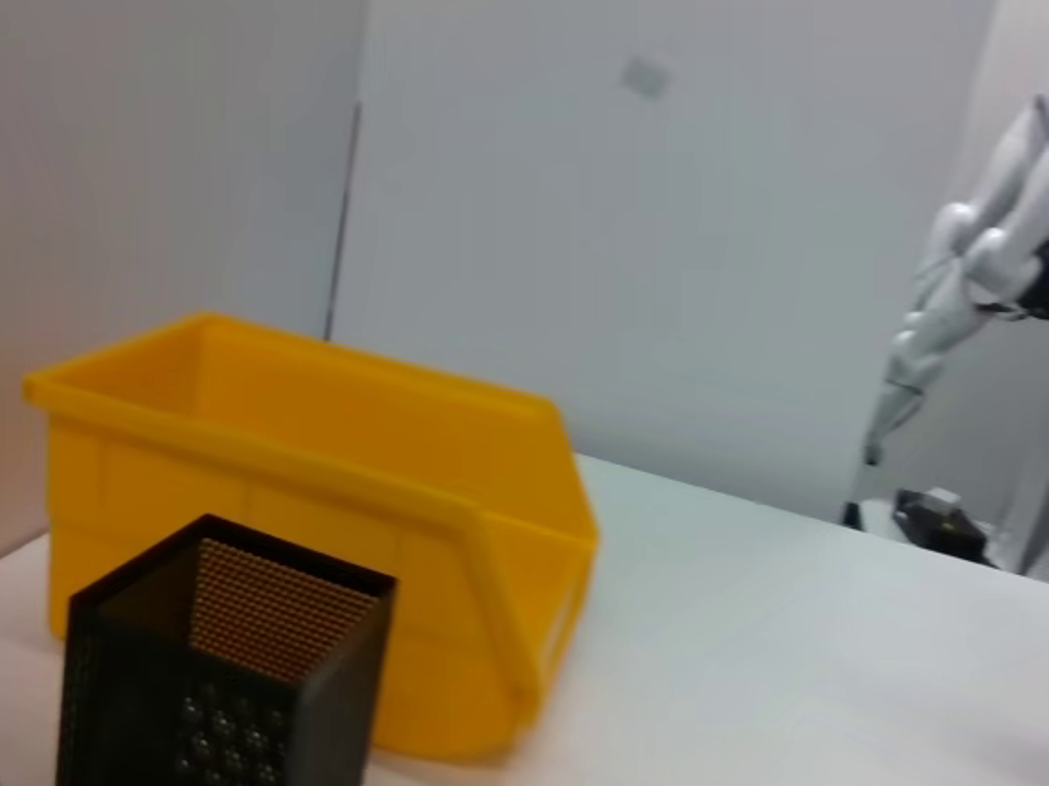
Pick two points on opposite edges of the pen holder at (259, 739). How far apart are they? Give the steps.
True size: about 9.3 cm
Opposite edges: (64, 680), (373, 704)
Size in the image = sqrt((373 - 64)^2 + (704 - 680)^2) = 310 px
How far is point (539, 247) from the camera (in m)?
0.806
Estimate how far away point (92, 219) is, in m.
0.536
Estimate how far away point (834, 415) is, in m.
0.791
